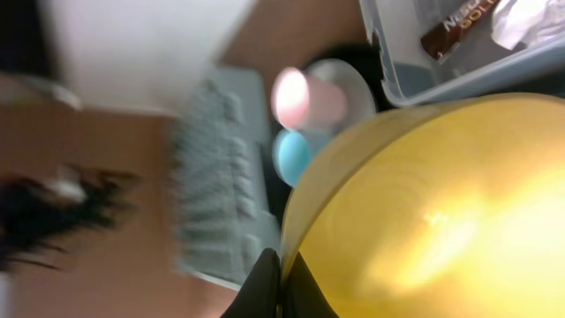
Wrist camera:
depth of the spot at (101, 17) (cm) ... 62.9
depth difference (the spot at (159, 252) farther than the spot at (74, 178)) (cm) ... 42.1
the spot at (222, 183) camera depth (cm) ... 65.4
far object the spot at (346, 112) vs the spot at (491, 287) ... spot at (346, 112)
